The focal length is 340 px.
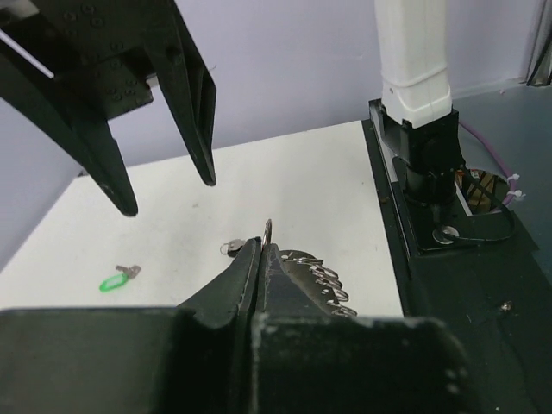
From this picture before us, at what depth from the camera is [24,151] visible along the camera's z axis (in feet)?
2.431

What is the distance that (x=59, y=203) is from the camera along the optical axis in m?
0.771

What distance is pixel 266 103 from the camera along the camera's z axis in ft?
2.390

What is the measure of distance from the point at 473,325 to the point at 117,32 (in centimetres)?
39.6

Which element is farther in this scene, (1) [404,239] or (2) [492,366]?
(1) [404,239]

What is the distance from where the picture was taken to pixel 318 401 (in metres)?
0.029

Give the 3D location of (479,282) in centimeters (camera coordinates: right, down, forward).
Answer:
(22.9, 8.0, 37.5)

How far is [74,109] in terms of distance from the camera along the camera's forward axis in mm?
196

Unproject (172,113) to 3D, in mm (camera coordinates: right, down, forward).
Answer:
(-59, -57, 196)

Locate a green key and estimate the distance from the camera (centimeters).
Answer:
(112, 280), 53.5 centimeters

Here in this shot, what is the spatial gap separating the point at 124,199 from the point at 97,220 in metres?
0.532

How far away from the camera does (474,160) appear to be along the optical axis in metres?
0.520

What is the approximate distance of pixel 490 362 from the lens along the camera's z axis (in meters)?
0.317

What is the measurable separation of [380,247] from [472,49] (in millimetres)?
442

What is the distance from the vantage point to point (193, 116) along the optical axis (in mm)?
199

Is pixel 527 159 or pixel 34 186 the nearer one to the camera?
pixel 527 159

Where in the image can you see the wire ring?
(268, 232)

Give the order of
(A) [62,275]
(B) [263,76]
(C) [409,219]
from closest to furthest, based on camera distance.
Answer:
(C) [409,219]
(A) [62,275]
(B) [263,76]

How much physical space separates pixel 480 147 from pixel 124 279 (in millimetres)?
600
